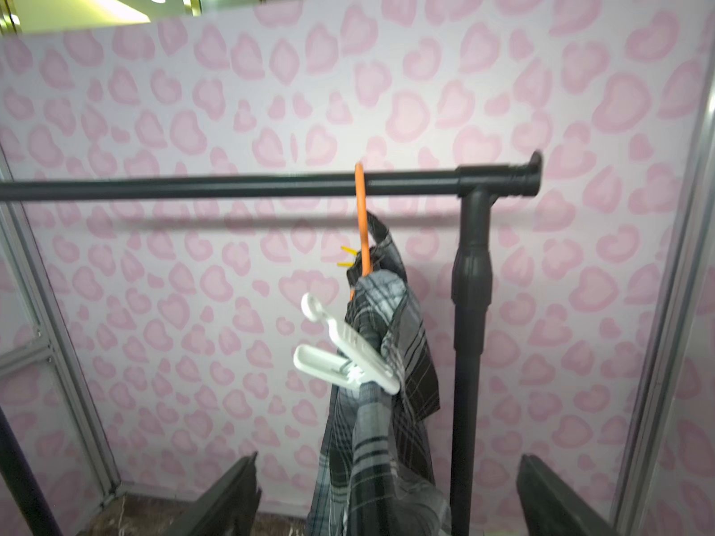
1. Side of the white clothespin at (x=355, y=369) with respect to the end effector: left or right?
left
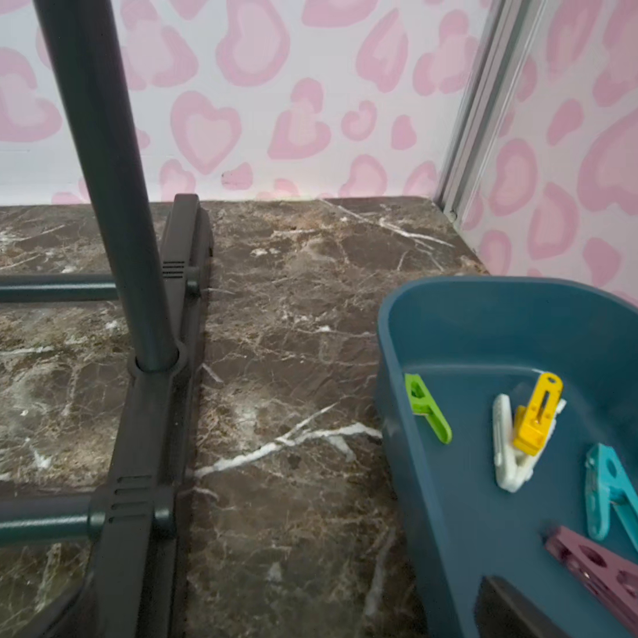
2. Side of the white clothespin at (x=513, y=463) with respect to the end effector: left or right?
right
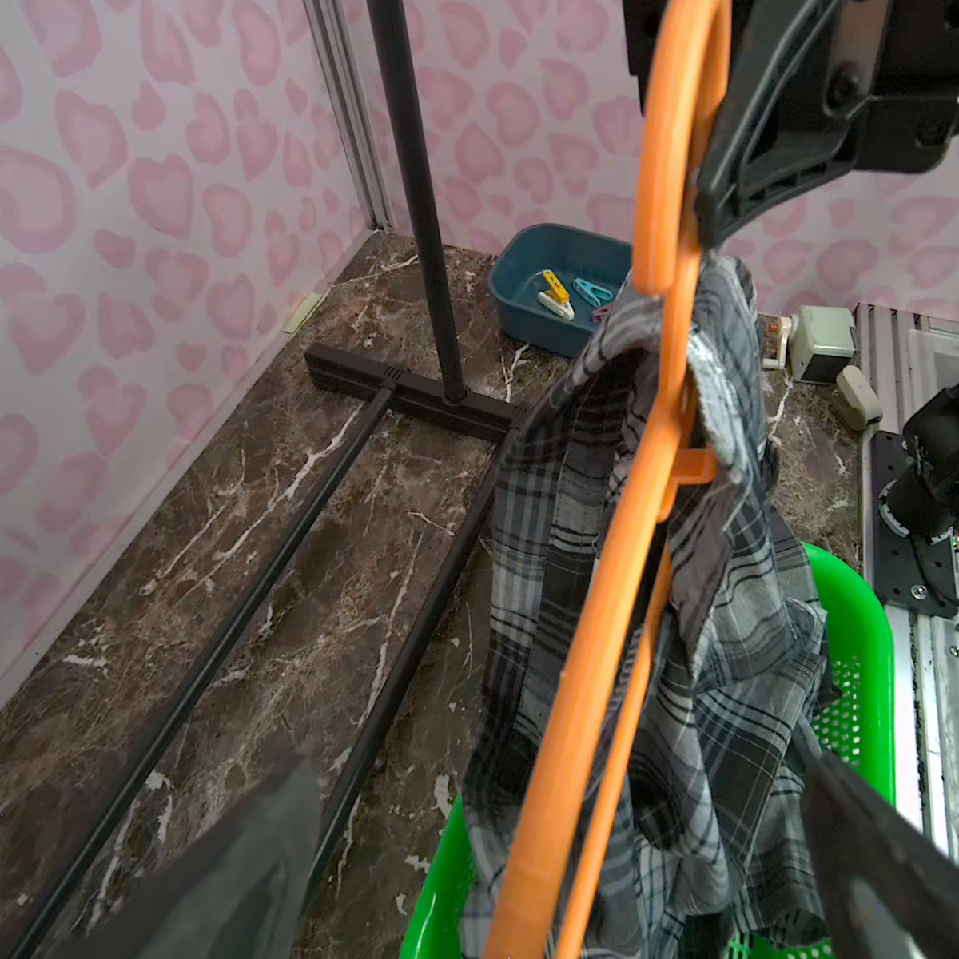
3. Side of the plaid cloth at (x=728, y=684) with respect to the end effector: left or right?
right
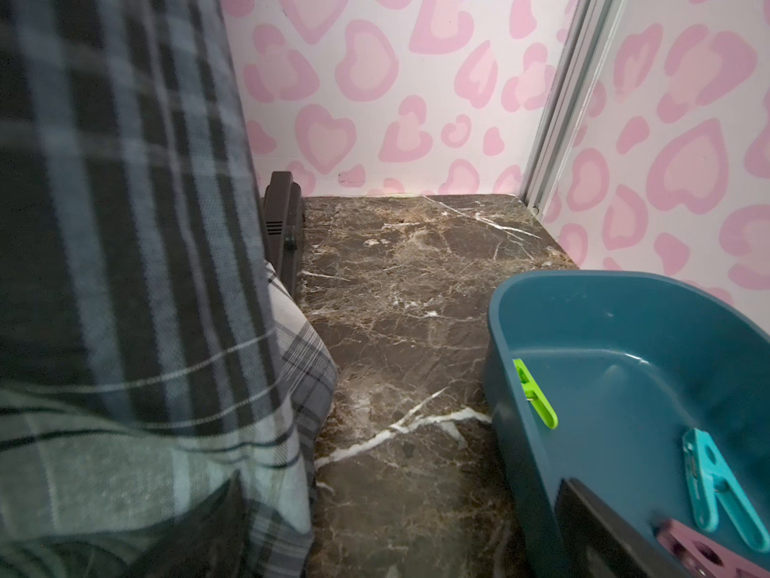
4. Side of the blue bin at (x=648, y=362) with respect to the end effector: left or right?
right
